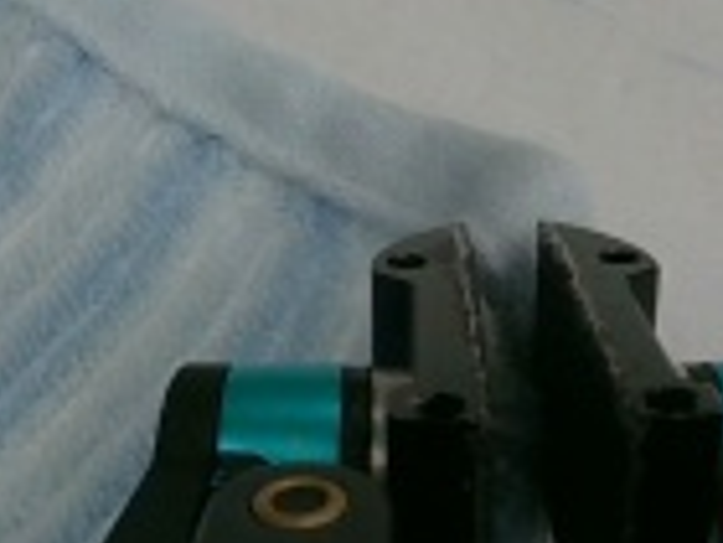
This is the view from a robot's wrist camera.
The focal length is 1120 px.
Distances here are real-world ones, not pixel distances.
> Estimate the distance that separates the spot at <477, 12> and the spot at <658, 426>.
~87 mm
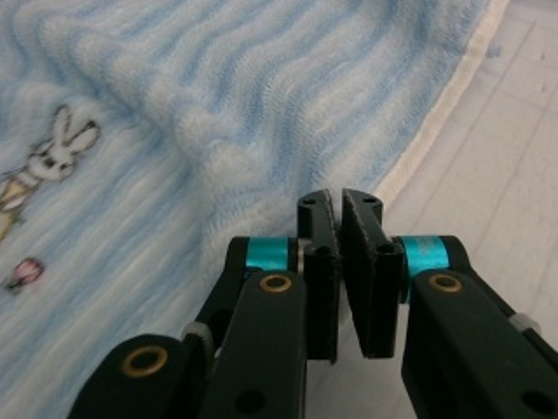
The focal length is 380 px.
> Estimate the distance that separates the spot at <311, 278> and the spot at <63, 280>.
~88 mm
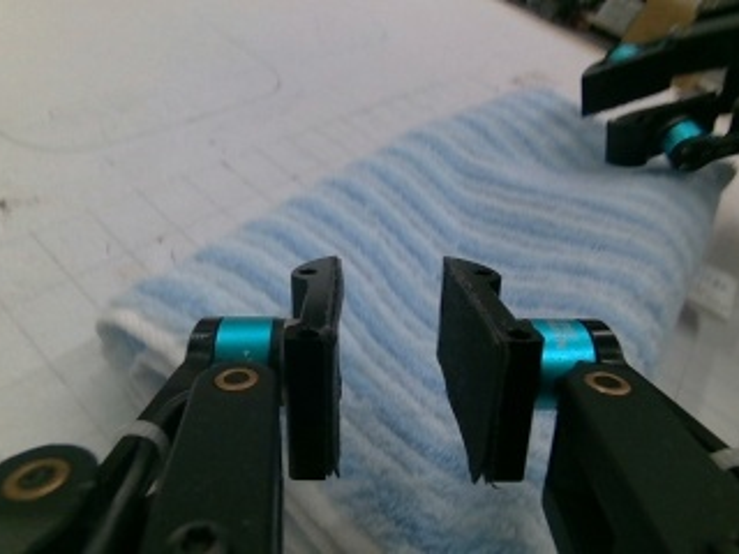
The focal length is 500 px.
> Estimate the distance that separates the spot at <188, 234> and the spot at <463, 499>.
~124 mm
